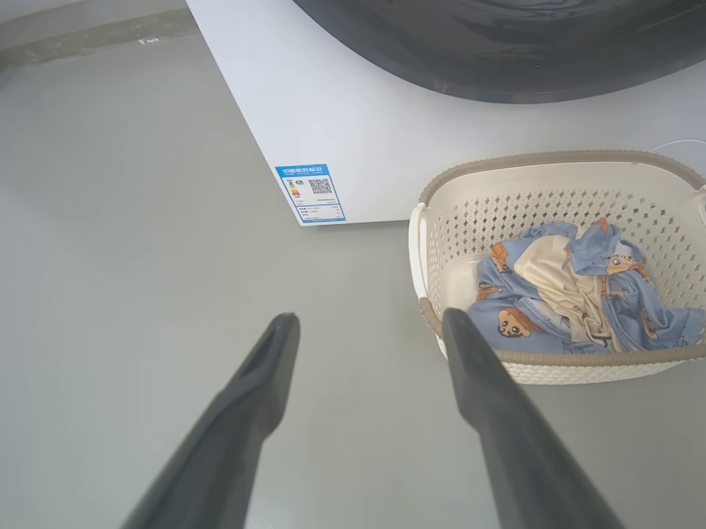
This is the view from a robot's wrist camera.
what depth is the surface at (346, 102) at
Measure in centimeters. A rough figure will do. 35 centimeters.
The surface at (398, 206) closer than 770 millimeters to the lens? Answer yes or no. Yes.
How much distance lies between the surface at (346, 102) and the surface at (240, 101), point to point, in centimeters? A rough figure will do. 11 centimeters.
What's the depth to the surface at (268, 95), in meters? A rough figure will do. 0.36 meters.
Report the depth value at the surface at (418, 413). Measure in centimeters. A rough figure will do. 39 centimeters.
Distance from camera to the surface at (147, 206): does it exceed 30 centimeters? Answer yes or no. Yes.
